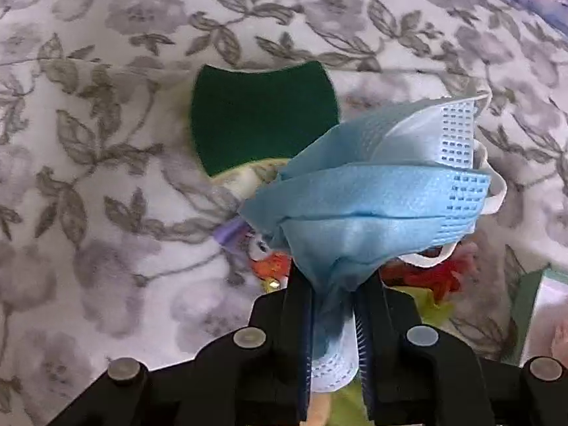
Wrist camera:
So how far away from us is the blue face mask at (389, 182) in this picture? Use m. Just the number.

0.093

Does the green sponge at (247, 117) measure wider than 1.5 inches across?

yes

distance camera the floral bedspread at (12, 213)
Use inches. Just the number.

8.8

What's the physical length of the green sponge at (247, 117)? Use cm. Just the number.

9.9

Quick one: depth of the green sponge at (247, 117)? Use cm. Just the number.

25.9

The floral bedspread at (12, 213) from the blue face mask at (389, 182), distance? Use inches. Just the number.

10.9

